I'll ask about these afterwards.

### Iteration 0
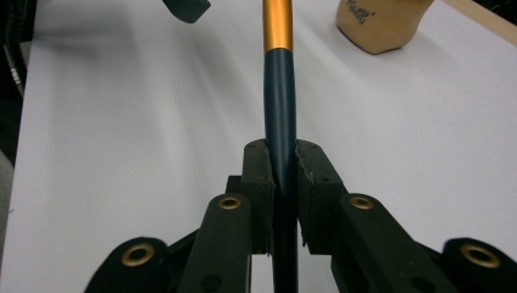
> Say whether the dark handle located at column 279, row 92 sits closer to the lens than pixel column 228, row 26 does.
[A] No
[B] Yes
B
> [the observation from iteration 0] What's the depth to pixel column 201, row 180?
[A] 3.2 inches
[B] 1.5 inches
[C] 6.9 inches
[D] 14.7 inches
C

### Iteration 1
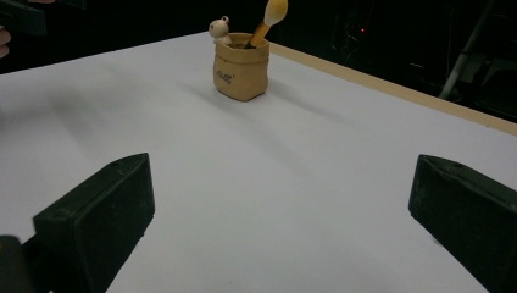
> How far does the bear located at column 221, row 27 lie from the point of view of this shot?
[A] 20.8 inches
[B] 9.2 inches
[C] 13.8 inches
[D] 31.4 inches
C
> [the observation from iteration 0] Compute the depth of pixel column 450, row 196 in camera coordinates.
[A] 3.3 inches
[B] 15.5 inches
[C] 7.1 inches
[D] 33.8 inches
C
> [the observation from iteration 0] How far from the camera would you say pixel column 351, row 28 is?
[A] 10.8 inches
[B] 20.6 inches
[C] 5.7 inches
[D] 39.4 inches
A
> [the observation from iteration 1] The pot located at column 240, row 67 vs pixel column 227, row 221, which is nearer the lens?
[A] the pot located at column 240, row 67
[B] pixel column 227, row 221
B
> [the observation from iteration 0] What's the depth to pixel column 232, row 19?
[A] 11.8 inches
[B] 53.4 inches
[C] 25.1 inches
A
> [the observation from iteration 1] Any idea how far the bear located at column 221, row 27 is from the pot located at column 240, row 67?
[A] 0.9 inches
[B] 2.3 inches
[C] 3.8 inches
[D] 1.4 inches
B
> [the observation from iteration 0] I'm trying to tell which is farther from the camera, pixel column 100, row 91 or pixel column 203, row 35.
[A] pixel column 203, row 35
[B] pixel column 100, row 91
A
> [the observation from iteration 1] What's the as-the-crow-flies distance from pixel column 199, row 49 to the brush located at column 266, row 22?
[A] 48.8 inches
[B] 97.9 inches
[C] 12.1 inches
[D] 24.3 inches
C
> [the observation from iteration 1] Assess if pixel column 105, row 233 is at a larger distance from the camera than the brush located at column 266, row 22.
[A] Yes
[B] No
B
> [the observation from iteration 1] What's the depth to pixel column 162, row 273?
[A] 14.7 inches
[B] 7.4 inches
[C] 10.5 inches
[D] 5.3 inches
B
